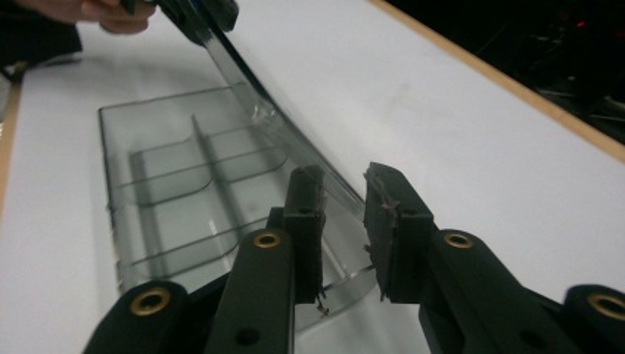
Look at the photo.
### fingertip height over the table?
102 mm

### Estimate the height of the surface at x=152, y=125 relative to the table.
20 mm

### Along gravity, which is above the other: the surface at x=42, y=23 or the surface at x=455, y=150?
the surface at x=42, y=23

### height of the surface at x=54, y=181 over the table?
0 mm

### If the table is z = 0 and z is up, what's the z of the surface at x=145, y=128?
19 mm

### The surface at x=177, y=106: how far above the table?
34 mm

